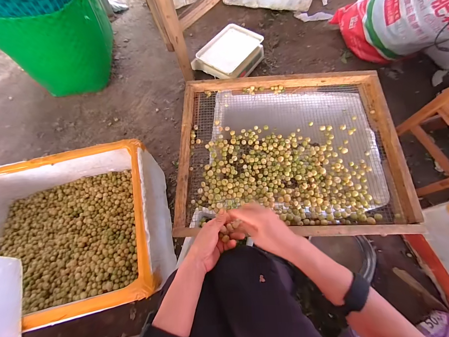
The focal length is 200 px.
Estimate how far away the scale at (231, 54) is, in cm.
105.7
